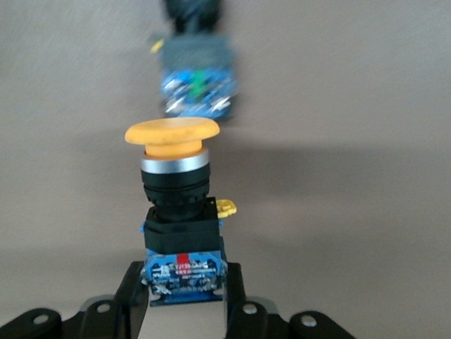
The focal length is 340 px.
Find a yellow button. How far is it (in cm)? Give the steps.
Position in the image: (171, 138)
Edges: (125, 138), (209, 138)
Span in the image = 209 − 125 = 84 px
Real span ≈ 3.2 cm
Distance from the camera = focal length × real span / span in the image = 340 × 3.2 / 84 = 13.0 cm
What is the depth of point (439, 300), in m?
0.22
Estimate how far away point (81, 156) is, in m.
0.19
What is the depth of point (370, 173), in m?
0.20
